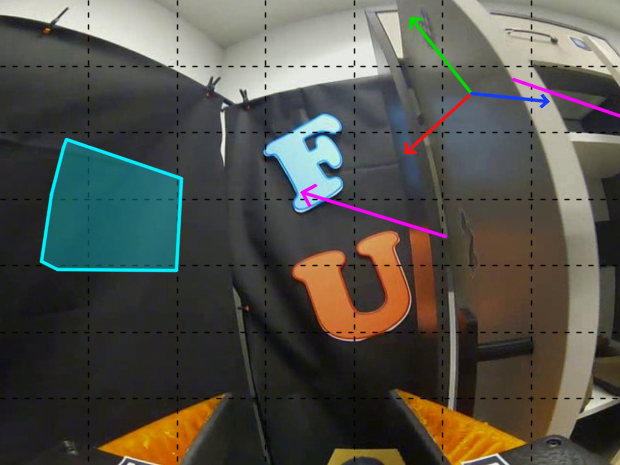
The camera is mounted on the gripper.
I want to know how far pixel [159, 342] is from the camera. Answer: The camera's distance to pixel [159, 342] comes out to 58.6 cm.
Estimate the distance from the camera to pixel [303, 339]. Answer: In this image, the depth of pixel [303, 339] is roughly 81.2 cm.
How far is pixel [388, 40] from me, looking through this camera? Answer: The photo places pixel [388, 40] at a depth of 33.7 cm.
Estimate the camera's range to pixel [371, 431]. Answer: The camera's distance to pixel [371, 431] comes out to 73.0 cm.
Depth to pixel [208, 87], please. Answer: From the viewpoint of this photo, pixel [208, 87] is 86.4 cm away.
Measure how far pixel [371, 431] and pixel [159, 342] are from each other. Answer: The estimated distance from pixel [159, 342] to pixel [371, 431] is 67.6 cm.
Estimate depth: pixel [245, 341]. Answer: In camera coordinates, pixel [245, 341] has a depth of 84.6 cm.
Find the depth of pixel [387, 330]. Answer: The camera is separated from pixel [387, 330] by 76.4 cm.
